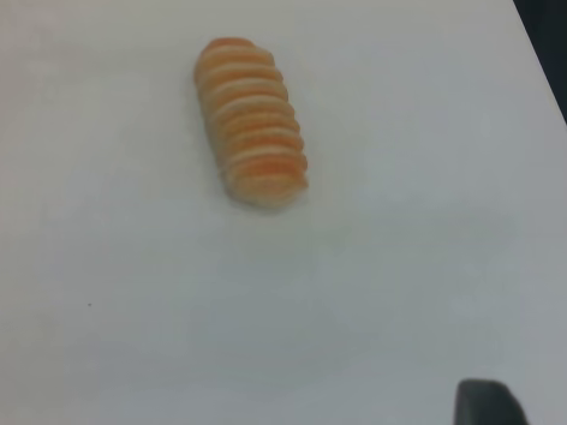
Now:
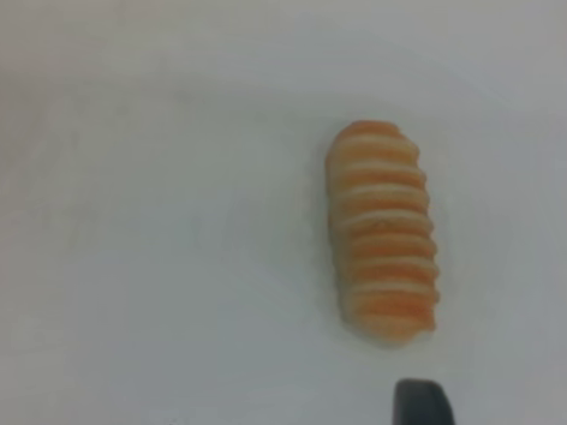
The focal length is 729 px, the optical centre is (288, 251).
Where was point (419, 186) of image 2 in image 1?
[276, 80]
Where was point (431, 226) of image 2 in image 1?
[292, 110]
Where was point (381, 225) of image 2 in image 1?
[244, 109]
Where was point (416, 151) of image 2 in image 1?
[270, 56]
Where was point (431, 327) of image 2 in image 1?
[303, 184]
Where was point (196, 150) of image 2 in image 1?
[81, 92]
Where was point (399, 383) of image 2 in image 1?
[285, 240]
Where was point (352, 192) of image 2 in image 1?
[217, 91]
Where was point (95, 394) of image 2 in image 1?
[17, 292]
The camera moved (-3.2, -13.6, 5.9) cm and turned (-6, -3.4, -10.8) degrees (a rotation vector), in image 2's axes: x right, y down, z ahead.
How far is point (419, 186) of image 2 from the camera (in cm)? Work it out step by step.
Match in image 1: (276, 80)
Lens distortion: small
With the camera's turn undone = (276, 80) rotated by (6, 3.4, 10.8) degrees = (360, 2)
Shift in y = 2 - 186 = -184 px
Pixels from centre = 2 - 251 = -249 px
Depth = (focal length × move down - pixels from centre × move ahead) / shift = (729 × (-13.6) - (-249) × 5.9) / (-184) = (-9914.4 - (-1469.1)) / (-184) = -8445.3 / (-184) = 45.9 cm
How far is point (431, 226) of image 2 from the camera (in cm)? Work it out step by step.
Match in image 1: (292, 110)
Lens distortion: small
With the camera's turn undone = (292, 110) rotated by (6, 3.4, 10.8) degrees = (370, 36)
Shift in y = 36 - 226 = -190 px
Pixels from centre = 36 - 251 = -215 px
Depth = (focal length × move down - pixels from centre × move ahead) / shift = (729 × (-13.6) - (-215) × 5.9) / (-190) = (-9914.4 - (-1268.5)) / (-190) = -8645.9 / (-190) = 45.5 cm
